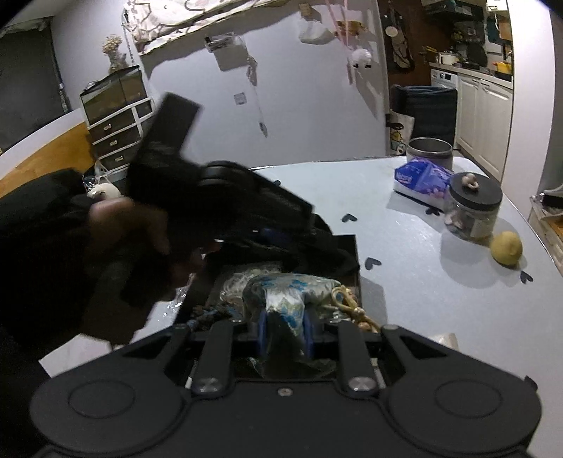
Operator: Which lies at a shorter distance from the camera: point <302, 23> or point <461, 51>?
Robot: point <302, 23>
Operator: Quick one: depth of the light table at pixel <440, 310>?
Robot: 28.4 cm
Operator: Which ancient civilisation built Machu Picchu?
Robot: Machu Picchu was built by the Inca.
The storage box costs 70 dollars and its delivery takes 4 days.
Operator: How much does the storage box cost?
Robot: The storage box costs 70 dollars.
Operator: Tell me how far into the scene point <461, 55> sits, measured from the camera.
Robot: 179.8 cm
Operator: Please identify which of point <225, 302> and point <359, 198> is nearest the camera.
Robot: point <225, 302>
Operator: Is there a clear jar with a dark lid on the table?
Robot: Yes, there is.
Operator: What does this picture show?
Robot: A black gripper reaches over a pale table holding a dark open box of plastic-wrapped items, a lidded jar and a roundish yellow object, with a kitchen area in the background.
